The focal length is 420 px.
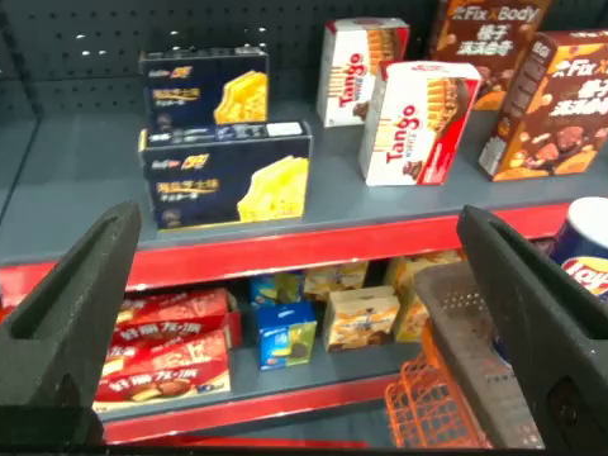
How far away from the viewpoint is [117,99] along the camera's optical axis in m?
0.546

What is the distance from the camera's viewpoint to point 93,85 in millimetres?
525

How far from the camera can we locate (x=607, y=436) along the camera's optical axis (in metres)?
0.073

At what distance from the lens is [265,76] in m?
0.517

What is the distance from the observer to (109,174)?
0.468m

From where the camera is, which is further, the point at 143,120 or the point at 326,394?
the point at 326,394

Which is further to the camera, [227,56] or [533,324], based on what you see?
[227,56]

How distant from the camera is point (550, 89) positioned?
47.2cm

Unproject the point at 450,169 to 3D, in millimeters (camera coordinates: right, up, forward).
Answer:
(189, 77, 555)

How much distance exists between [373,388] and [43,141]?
0.667 m

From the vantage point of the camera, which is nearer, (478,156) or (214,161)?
(214,161)

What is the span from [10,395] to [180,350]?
60.8 centimetres

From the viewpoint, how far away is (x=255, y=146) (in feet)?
1.204

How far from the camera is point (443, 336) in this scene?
478 millimetres

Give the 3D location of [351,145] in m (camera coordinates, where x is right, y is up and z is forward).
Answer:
(0.062, 0.111, 0.560)

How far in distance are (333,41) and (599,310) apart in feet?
1.598

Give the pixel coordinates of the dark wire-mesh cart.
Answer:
(455, 310)
